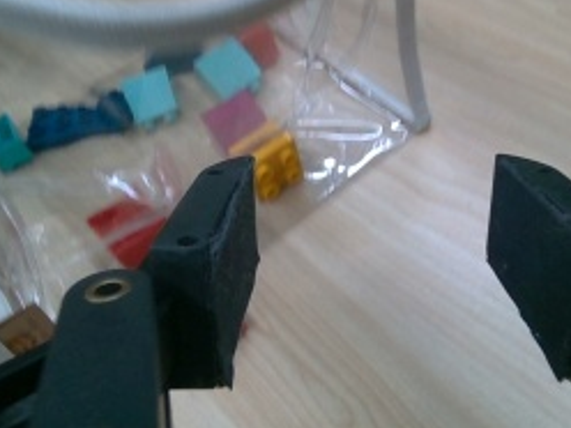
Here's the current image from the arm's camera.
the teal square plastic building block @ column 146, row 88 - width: 3 cm
